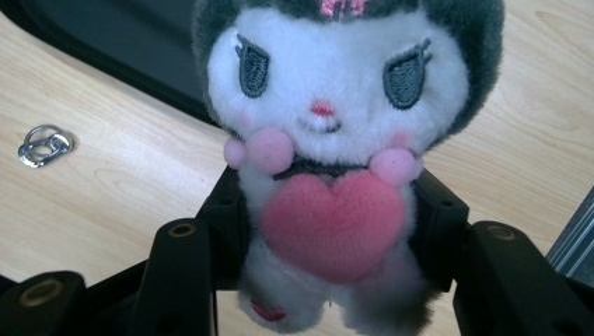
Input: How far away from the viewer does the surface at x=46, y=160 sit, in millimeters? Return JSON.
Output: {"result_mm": 272}
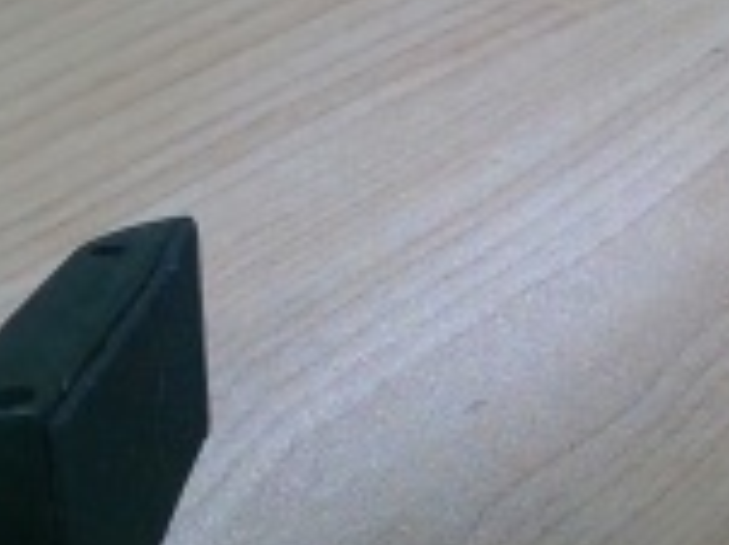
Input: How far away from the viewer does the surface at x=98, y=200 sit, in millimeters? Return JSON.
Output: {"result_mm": 157}
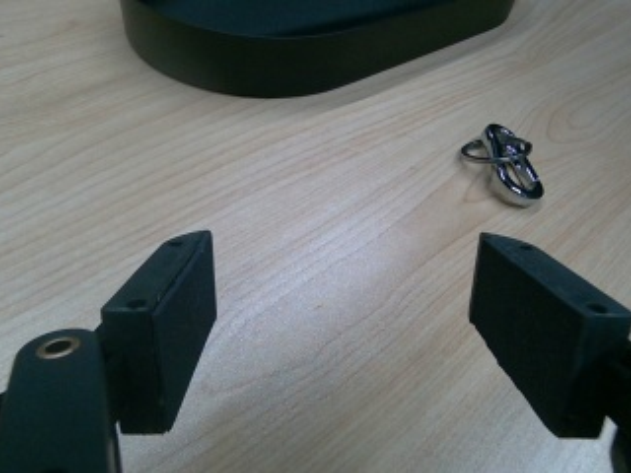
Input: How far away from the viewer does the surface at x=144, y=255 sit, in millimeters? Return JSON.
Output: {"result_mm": 146}
